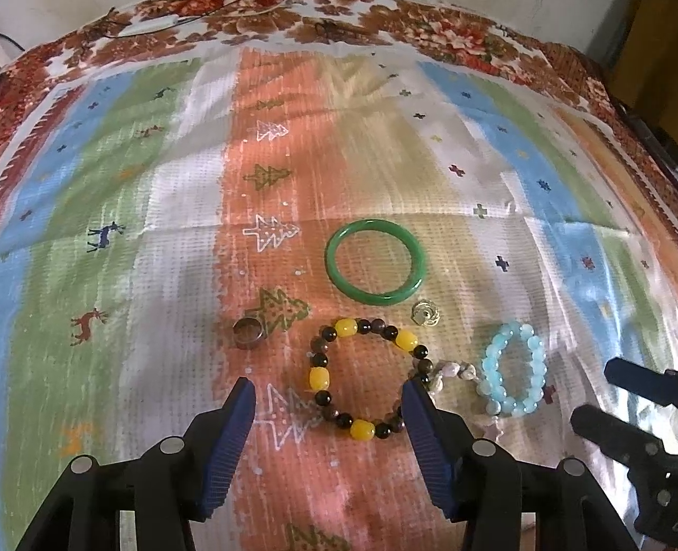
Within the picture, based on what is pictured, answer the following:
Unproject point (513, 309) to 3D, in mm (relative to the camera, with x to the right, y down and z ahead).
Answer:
(143, 25, 238)

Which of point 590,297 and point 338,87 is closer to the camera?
point 590,297

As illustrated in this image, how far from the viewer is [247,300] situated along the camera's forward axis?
0.21m

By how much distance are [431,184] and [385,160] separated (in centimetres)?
5.1

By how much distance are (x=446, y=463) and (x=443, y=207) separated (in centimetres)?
24.9

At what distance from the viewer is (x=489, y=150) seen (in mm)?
356

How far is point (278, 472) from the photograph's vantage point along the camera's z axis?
0.500 ft

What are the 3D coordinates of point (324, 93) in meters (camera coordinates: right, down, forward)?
(-0.017, -0.238, 0.377)

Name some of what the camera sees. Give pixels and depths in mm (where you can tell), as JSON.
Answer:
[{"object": "bangle", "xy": [375, 262]}, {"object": "small charm", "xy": [426, 314], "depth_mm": 222}, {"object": "ring", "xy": [248, 333]}, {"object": "bedspread", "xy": [121, 253], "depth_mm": 213}, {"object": "big-bead bracelet", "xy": [364, 380]}]

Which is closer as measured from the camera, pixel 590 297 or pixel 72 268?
pixel 72 268

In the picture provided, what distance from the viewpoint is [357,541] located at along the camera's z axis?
0.14 metres

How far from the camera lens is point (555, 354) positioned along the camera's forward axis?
0.22 metres

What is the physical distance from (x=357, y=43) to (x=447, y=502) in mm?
679

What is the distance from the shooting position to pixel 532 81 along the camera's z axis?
0.64 metres

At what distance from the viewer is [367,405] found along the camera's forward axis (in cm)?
18.4

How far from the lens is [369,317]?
218mm

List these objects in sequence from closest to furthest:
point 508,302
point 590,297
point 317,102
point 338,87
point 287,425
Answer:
point 287,425 < point 508,302 < point 590,297 < point 317,102 < point 338,87

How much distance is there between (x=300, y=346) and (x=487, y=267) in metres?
0.17
